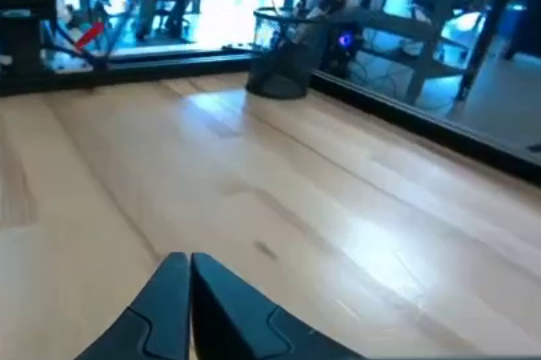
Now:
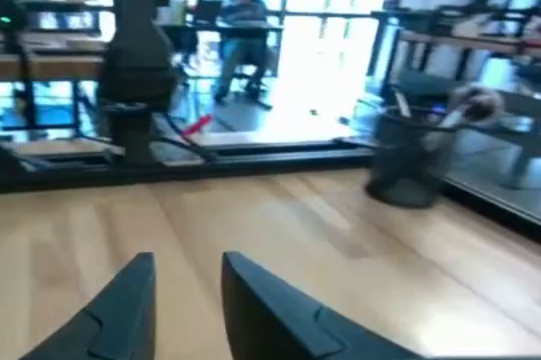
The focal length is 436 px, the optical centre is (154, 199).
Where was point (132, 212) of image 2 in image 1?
[24, 117]
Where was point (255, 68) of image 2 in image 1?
[174, 3]
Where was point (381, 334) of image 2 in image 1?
[238, 189]
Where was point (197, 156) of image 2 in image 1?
[89, 64]
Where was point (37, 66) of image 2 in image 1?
out of view
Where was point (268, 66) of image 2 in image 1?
[188, 0]
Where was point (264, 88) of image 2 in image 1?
[186, 25]
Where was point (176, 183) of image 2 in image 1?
[69, 91]
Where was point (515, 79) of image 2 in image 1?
[412, 6]
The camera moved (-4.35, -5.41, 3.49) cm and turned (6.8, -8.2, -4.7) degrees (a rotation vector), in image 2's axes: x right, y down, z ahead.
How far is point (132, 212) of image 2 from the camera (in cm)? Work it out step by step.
Match in image 1: (24, 117)
Lens distortion: small
Corrected for the turn = (24, 117) rotated by (-6.8, 8.2, 4.7) degrees = (96, 164)
Disparity in y = 164 - 212 = -48 px
Pixels from centre = 164 - 199 = -35 px
Depth = (focal length · move down - pixels from centre · move ahead) / disparity = (436 · (-5.41) - (-35) · 3.49) / (-48) = (-2358.76 - (-122.15)) / (-48) = -2236.61 / (-48) = 46.6 cm
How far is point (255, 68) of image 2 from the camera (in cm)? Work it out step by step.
Match in image 1: (174, 3)
Lens distortion: small
Corrected for the turn = (174, 3) rotated by (-6.8, 8.2, 4.7) degrees = (249, 64)
Disparity in x = 249 - 255 = -6 px, too small to triangulate
Depth ≈ 428.6 cm
